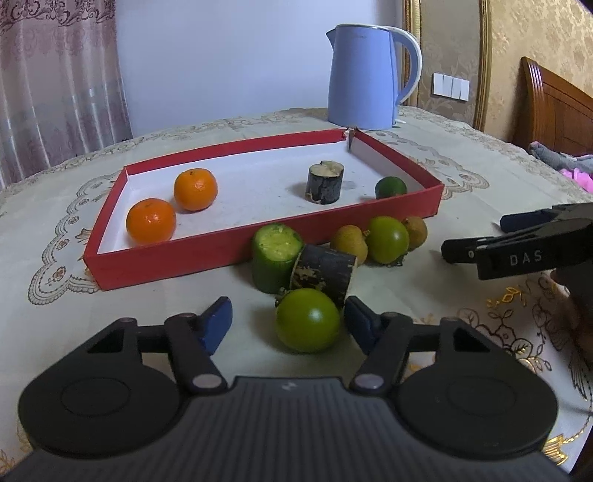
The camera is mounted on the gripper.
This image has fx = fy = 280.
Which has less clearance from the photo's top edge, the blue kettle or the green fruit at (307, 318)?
the blue kettle
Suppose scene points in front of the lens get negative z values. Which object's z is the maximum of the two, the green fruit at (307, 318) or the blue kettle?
the green fruit
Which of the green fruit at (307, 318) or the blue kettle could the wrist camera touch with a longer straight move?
the blue kettle
